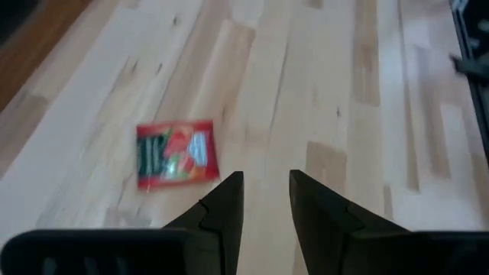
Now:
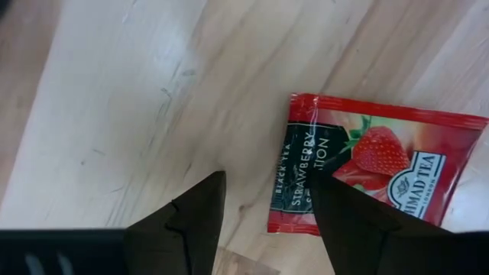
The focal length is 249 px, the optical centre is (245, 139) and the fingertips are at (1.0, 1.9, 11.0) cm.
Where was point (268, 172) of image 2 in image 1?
[135, 160]
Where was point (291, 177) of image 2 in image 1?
[146, 158]
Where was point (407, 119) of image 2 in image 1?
[186, 123]
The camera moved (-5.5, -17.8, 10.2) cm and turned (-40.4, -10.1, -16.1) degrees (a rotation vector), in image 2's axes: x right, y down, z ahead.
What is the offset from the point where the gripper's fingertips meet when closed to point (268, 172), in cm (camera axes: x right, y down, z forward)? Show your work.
In image 1: (135, 160)
Lens distortion: small
With the camera's turn undone = (135, 160) rotated by (40.4, 10.1, 16.1) degrees = (191, -67)
Parallax in y = -67 − 172 = -239 px
Pixels from centre = -67 − 139 = -206 px
Depth = (focal length × move down − pixels from centre × move ahead) / parallax = (249 × (-17.8) − (-206) × 10.2) / (-239) = (-4432.2 − (-2101.2)) / (-239) = -2331 / (-239) = 9.8 cm
Right of the camera = (x − centre x) × depth / focal length = (268 − 245) × 9.8 / 249 = 0.9 cm
Down from the camera = (y − centre y) × depth / focal length = (172 − 139) × 9.8 / 249 = 1.3 cm
From the fingertips = (right, down, depth) − fingertips = (0.9, 1.3, 9.8) − (1.0, 1.9, 11.0) = (-0.1, -0.6, -1.2) cm
Between the fingers? maybe
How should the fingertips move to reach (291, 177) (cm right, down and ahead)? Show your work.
In image 1: (146, 158)
Lens distortion: small
With the camera's turn undone = (146, 158) rotated by (40.4, 10.1, 16.1) degrees = (203, -67)
Parallax in y = -67 − 177 = -244 px
Pixels from centre = -67 − 139 = -206 px
Depth = (focal length × move down − pixels from centre × move ahead) / parallax = (249 × (-17.8) − (-206) × 10.2) / (-244) = (-4432.2 − (-2101.2)) / (-244) = -2331 / (-244) = 9.6 cm
Right of the camera = (x − centre x) × depth / focal length = (291 − 245) × 9.6 / 249 = 1.8 cm
Down from the camera = (y − centre y) × depth / focal length = (177 − 139) × 9.6 / 249 = 1.5 cm
From the fingertips = (right, down, depth) − fingertips = (1.8, 1.5, 9.6) − (1.0, 1.9, 11.0) = (0.8, -0.4, -1.4) cm
Between the fingers? yes
